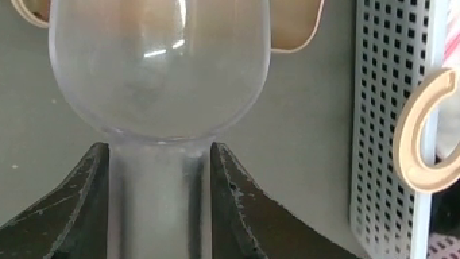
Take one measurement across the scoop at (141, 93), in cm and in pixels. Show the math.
True size ≈ 5.3 cm
Edges: (64, 93), (259, 93)
Size in pixels = 259 - 64 = 195 px
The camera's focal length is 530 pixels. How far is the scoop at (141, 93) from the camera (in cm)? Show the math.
Distance = focal length · true size / size in pixels = 530 · 5.3 / 195 = 14.4 cm
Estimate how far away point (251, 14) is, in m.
0.149
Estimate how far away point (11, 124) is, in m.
0.311
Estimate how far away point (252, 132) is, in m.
0.397
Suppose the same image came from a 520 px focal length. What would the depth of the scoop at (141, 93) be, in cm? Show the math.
Distance = focal length · true size / size in pixels = 520 · 5.3 / 195 = 14.1 cm
